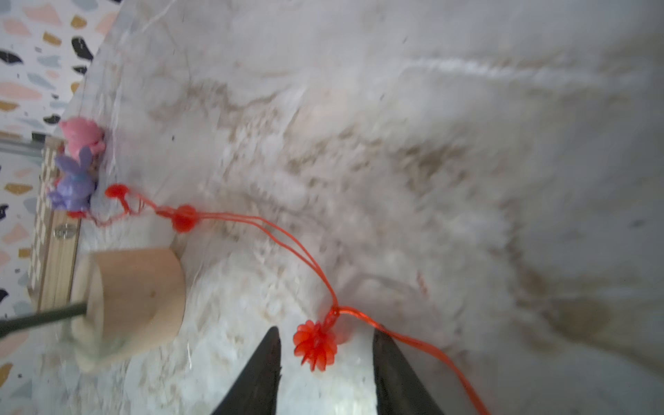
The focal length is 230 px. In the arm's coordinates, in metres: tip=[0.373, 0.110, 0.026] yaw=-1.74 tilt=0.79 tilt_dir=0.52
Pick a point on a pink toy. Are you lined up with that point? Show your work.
Pink toy: pixel (84, 134)
Going straight down, the gripper lands at: (344, 328)
Gap right in the image ≈ -0.354 m
Gap up in the image ≈ 0.155 m
Image right, in the arm's axes = (cos(yaw), sin(yaw)) = (cos(-1.74), sin(-1.74)) = (-0.168, -0.986)
Image up, in the arm's axes = (-sin(yaw), cos(yaw)) = (0.986, -0.168)
Move = gap right * image right + gap up * image up = -0.354 * (-0.168, -0.986) + 0.155 * (0.986, -0.168) = (0.212, 0.323) m
New position = tip + move = (0.373, 0.110) + (0.212, 0.323) = (0.585, 0.433) m
Length of the move = sqrt(0.212^2 + 0.323^2) = 0.386 m
Lined up (within 0.02 m)? 0.386 >= 0.02, so no
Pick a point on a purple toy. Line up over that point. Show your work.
Purple toy: pixel (74, 187)
Going straight down, the gripper lands at: (344, 328)
Gap right in the image ≈ -0.367 m
Gap up in the image ≈ 0.093 m
Image right, in the arm's axes = (cos(yaw), sin(yaw)) = (cos(-1.74), sin(-1.74)) = (-0.168, -0.986)
Image up, in the arm's axes = (-sin(yaw), cos(yaw)) = (0.986, -0.168)
Move = gap right * image right + gap up * image up = -0.367 * (-0.168, -0.986) + 0.093 * (0.986, -0.168) = (0.153, 0.346) m
New position = tip + move = (0.373, 0.110) + (0.153, 0.346) = (0.526, 0.456) m
Length of the move = sqrt(0.153^2 + 0.346^2) = 0.378 m
Lined up before the move (within 0.02 m)? 0.378 >= 0.02, so no
